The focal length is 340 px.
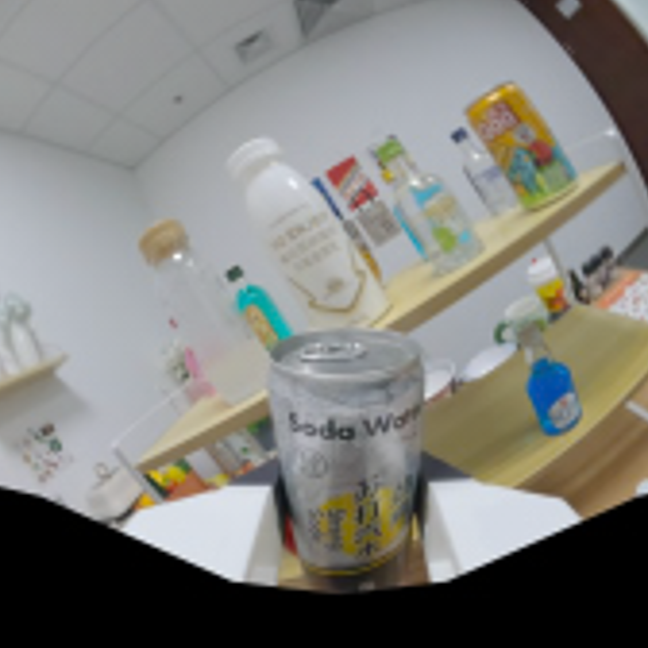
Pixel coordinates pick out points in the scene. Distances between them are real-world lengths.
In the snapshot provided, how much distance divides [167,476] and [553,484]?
76.7 cm

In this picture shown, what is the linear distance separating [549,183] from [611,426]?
14.14 inches

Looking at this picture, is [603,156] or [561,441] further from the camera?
[603,156]

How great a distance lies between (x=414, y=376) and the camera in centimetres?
9.2

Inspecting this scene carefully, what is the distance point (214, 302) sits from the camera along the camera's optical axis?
0.23 m

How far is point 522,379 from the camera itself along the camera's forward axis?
324 millimetres

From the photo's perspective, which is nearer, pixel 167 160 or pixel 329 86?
pixel 329 86

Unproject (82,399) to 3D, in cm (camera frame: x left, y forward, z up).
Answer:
(83.7, 92.5, -28.4)

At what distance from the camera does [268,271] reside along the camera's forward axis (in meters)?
2.06

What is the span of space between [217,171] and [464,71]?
72.41 inches

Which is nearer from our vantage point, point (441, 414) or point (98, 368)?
point (441, 414)

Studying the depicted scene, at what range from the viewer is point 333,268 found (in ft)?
0.67

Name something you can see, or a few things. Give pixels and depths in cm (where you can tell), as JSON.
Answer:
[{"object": "wooden shelf", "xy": [480, 260], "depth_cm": 18.8}, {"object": "small blue bottle", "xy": [549, 395], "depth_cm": 21.0}, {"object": "yellow pack", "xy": [511, 144], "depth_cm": 18.3}, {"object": "white bottle", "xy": [287, 233], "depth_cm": 20.3}, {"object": "silver can labelled Soda Water", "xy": [349, 453]}]

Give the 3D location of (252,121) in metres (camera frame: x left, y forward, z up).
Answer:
(0.485, 1.880, 1.307)

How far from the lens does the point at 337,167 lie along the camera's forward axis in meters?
1.89

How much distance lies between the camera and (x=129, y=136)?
1637 millimetres

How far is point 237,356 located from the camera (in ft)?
0.75

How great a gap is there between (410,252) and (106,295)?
66.17 inches
